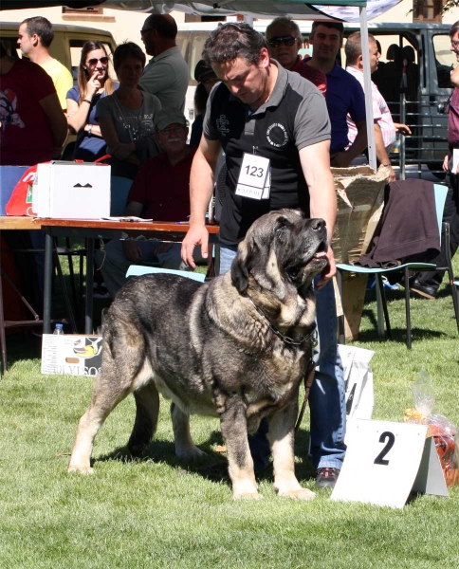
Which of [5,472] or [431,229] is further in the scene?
[431,229]

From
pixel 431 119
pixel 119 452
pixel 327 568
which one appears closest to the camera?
pixel 327 568

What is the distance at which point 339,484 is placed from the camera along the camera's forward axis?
26.2ft

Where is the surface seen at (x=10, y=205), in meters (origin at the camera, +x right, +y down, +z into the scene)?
(-1.73, -0.63, 13.61)

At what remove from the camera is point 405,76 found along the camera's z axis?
2793cm

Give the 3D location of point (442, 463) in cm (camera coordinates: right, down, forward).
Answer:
(104, 87, 840)

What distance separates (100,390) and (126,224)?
3957 mm

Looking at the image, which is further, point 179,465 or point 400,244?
point 400,244

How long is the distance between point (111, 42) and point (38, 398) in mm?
16137

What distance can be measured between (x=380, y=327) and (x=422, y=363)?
1931 millimetres

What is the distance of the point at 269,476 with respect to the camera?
9001 mm

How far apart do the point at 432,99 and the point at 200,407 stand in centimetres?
2072

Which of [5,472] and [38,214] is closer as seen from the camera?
[5,472]

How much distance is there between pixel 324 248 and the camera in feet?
24.6

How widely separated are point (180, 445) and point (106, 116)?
7707 millimetres

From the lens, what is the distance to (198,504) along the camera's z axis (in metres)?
7.93

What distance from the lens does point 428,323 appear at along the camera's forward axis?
53.8 ft

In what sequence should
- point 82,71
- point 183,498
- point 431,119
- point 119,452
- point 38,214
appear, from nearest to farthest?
1. point 183,498
2. point 119,452
3. point 38,214
4. point 82,71
5. point 431,119

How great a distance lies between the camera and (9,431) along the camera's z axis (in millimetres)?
10457

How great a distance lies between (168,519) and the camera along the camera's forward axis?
7488 millimetres

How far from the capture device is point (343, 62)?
99.7 feet

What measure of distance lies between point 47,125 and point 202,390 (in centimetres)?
708

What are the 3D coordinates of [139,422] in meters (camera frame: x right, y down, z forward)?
(-0.49, 0.76, 9.43)
